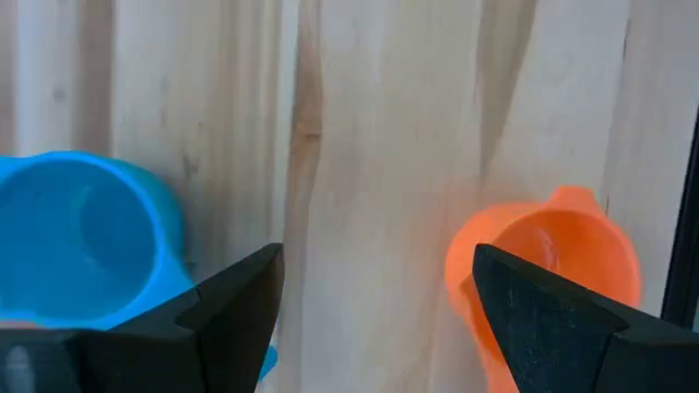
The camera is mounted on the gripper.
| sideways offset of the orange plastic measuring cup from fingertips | 0.095 m right. |
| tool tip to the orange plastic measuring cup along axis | 0.065 m. |
